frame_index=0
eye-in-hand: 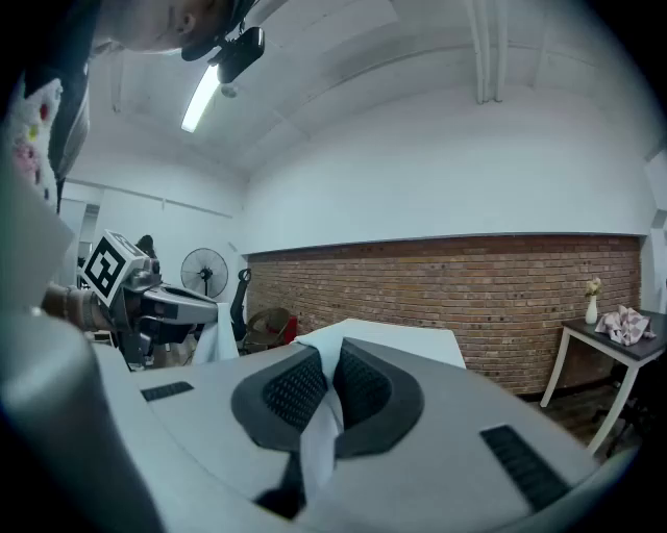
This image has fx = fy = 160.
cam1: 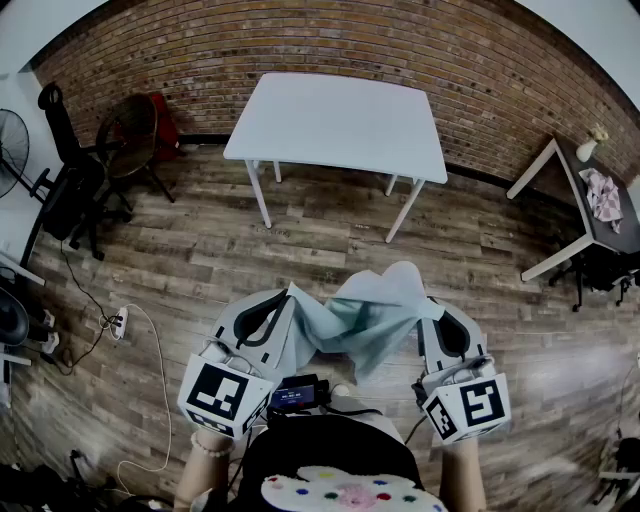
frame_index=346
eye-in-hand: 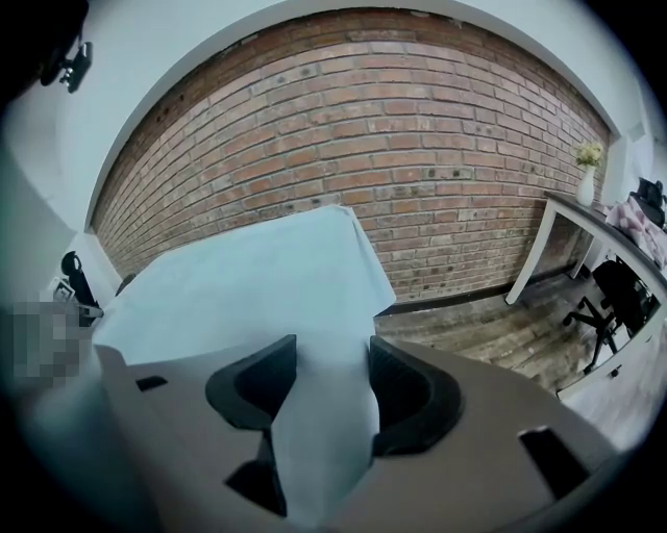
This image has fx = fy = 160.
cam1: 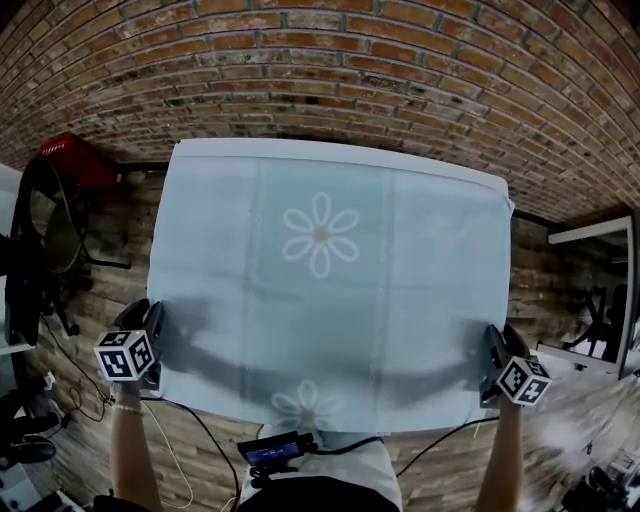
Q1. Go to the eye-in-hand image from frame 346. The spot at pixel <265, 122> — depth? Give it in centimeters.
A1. approx. 42 cm

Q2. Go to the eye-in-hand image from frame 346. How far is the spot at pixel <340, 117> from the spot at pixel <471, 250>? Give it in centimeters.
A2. approx. 83 cm

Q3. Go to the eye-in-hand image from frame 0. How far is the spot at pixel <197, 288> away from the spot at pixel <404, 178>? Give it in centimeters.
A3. approx. 306 cm

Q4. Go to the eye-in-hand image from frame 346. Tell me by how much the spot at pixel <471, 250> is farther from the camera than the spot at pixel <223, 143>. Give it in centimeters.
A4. approx. 20 cm

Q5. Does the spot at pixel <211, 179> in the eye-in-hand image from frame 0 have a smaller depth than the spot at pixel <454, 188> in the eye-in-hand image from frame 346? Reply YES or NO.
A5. NO

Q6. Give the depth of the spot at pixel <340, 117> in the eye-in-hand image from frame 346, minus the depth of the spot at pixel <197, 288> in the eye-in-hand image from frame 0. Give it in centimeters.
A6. -156 cm

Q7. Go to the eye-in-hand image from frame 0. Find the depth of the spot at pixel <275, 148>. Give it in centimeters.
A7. approx. 224 cm

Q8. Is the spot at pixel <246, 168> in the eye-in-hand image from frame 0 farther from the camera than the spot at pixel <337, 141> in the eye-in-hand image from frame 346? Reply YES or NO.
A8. YES

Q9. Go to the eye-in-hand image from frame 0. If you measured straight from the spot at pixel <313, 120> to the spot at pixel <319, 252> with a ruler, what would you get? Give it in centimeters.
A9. approx. 184 cm

